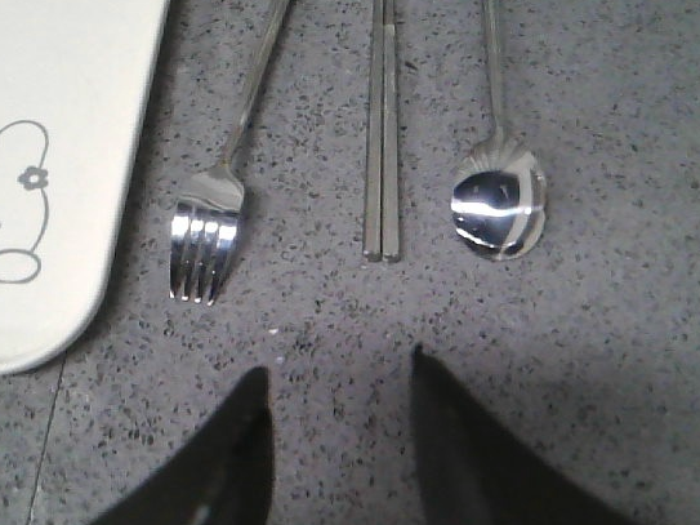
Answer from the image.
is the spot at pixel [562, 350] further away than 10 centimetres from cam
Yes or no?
yes

